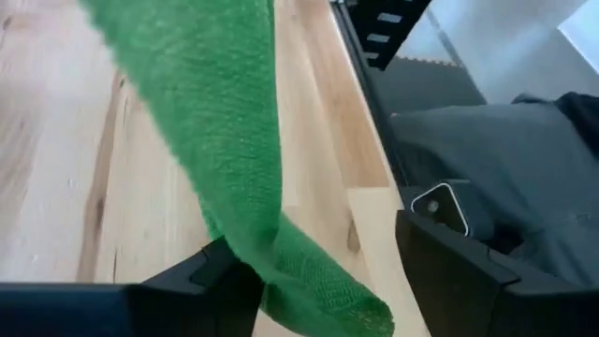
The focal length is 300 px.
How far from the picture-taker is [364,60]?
0.36 meters

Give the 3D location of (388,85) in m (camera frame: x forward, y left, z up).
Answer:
(1.526, -0.441, 0.431)

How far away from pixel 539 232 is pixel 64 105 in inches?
21.53

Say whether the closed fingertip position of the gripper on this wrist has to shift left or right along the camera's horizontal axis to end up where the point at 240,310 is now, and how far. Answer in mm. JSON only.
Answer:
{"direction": "left", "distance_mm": 25}

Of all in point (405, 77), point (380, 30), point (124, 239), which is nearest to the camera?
point (124, 239)

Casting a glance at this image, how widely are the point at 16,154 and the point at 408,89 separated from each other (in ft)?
5.28

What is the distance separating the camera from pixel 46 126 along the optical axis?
0.21m

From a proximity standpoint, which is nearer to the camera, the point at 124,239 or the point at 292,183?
the point at 124,239

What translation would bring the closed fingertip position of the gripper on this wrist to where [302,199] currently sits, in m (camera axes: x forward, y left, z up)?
(0.138, 0.009, -0.004)

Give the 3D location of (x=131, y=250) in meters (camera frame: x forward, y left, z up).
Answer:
(0.192, 0.108, -0.051)

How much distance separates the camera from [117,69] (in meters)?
0.25

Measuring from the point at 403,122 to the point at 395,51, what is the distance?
228 millimetres

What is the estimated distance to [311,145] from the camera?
278mm

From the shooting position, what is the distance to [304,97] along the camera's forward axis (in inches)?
12.00

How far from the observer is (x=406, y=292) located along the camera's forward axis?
9.26 inches

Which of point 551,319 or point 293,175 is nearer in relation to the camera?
point 551,319

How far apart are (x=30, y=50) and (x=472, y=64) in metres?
2.19

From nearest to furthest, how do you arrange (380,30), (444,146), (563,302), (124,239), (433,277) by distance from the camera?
(563,302)
(433,277)
(124,239)
(444,146)
(380,30)

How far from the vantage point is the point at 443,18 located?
2099mm

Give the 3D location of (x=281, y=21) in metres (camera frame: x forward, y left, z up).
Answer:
(0.354, 0.024, 0.176)

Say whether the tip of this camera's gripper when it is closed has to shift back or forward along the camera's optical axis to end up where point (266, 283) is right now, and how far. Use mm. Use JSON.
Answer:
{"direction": "back", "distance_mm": 20}

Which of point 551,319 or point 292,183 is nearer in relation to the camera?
point 551,319

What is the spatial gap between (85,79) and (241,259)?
250 mm

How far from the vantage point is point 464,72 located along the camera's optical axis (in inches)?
72.39

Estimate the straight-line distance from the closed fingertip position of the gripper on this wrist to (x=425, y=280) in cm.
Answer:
3.7

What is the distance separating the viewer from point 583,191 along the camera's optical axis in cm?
39.9

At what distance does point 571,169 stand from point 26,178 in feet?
1.95
